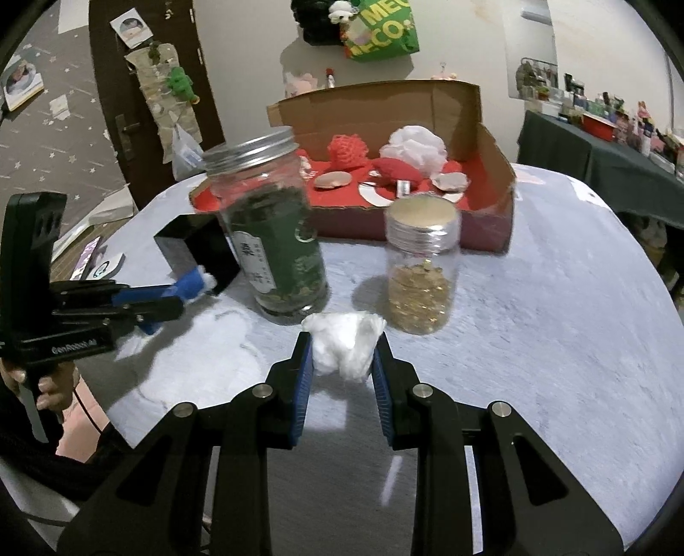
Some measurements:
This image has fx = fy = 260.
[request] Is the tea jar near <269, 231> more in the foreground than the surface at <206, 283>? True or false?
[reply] true
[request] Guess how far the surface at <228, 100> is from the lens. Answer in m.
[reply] 1.348 m, roughly.
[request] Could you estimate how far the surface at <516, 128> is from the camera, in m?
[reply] About 0.962 m from the camera.
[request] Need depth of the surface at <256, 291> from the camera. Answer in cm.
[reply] 17.2 cm from the camera.
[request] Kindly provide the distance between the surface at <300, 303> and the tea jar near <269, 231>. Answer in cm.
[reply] That's roughly 5.6 cm.
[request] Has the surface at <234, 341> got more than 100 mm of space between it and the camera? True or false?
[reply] true
